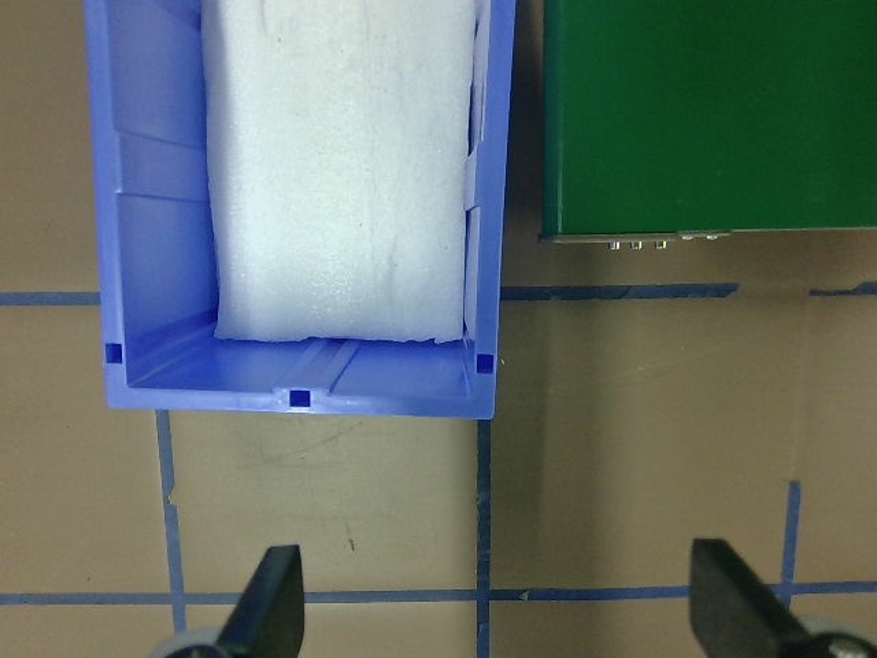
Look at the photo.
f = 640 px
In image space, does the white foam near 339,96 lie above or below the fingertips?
Above.
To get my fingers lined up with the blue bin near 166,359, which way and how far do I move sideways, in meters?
0.173 m left.
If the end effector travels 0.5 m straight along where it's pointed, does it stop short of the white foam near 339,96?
Nope.
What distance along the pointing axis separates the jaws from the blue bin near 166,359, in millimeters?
207 mm.
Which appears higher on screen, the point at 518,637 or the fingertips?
The fingertips.
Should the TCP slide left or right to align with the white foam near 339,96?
Left.
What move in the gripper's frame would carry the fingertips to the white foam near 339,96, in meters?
0.080 m left; 0.178 m up; 0.265 m forward.
